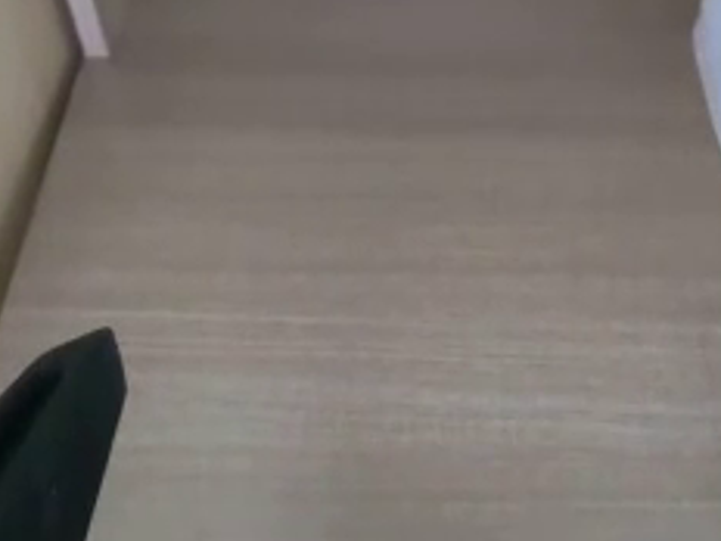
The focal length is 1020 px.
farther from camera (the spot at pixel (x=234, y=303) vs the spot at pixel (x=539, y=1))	the spot at pixel (x=539, y=1)
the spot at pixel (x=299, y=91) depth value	0.623m
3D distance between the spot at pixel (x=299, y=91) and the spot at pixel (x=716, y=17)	0.234m
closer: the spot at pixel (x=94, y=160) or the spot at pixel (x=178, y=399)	the spot at pixel (x=178, y=399)
